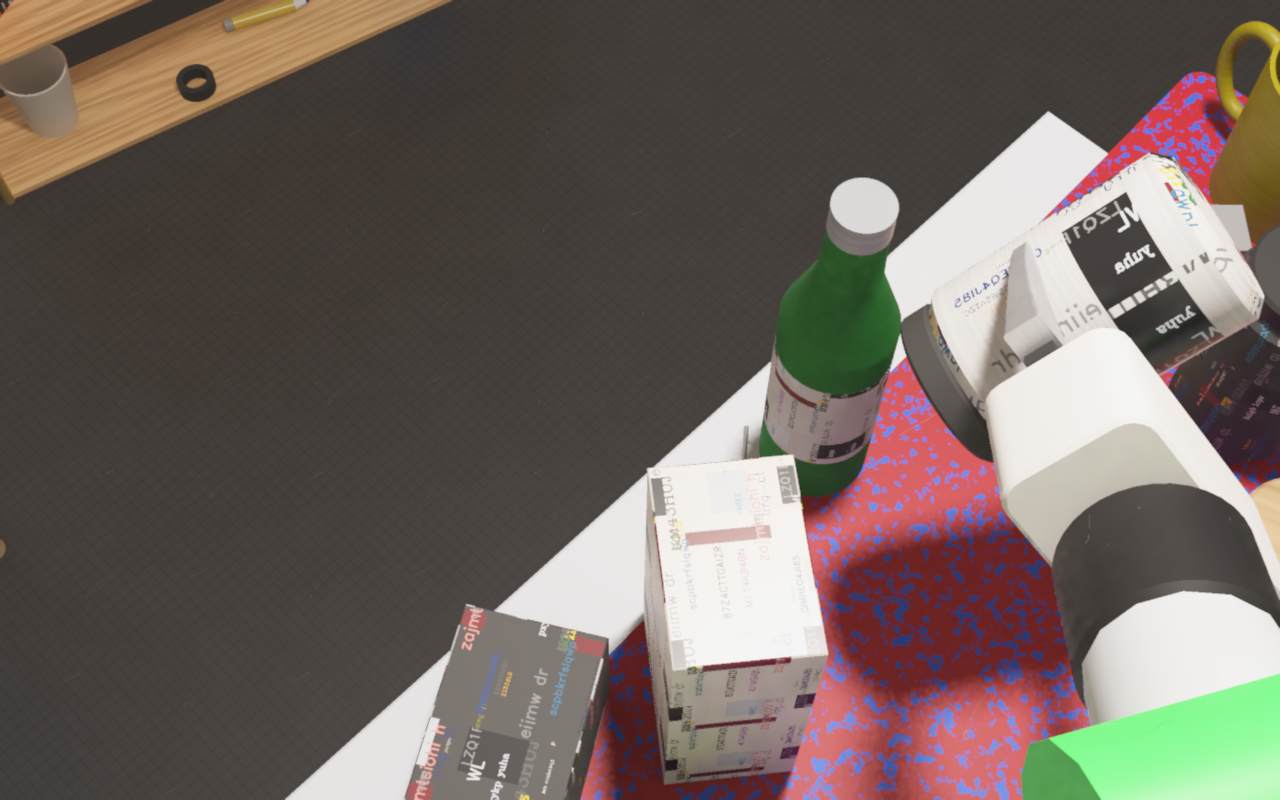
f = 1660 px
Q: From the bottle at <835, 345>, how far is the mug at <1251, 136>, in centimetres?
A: 33.4 centimeters
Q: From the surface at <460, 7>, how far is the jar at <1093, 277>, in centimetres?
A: 175.9 centimeters
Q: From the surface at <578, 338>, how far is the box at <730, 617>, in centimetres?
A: 134.8 centimeters
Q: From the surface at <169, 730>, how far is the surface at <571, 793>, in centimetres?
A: 112.7 centimeters
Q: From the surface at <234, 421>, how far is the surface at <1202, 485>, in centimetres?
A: 157.9 centimeters
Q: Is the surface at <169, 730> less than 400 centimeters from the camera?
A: yep
